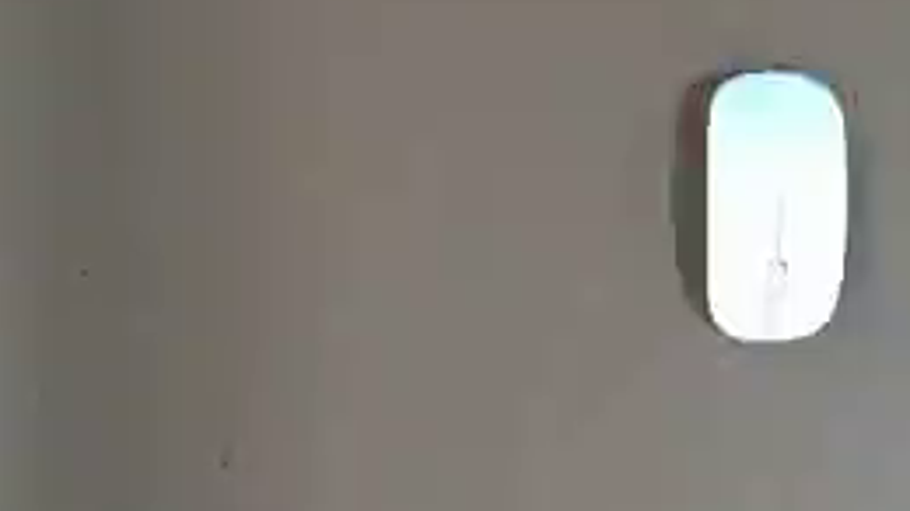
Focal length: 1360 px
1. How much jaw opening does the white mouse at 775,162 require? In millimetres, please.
About 58 millimeters
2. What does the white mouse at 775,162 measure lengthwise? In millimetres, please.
About 114 millimeters
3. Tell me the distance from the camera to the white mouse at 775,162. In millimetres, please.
About 570 millimeters
